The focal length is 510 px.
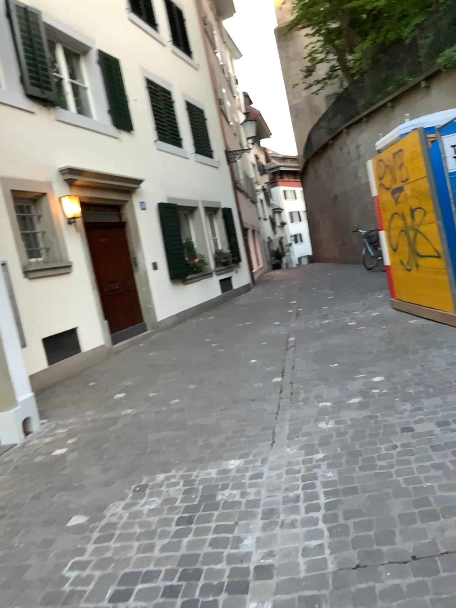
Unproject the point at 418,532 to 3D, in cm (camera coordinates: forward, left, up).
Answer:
(213, -80, -99)

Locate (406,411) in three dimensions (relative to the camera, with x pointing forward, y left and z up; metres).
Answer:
(3.41, -1.20, -0.76)

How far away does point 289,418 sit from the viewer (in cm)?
382

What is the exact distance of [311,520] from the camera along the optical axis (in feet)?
7.91

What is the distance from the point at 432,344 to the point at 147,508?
3.28 metres

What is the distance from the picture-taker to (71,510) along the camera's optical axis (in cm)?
297

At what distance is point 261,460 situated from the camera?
125 inches

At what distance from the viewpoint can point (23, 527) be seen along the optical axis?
113 inches

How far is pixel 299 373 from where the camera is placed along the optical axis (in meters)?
4.99

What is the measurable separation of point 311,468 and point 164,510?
34.0 inches

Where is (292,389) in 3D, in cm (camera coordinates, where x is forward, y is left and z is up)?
(452, -58, -82)

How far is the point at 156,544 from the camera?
2.47 meters

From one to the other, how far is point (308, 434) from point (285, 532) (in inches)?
43.7

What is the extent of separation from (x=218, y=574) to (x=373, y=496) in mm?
838

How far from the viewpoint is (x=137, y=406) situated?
15.8ft

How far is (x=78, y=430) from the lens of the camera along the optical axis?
4.40 meters
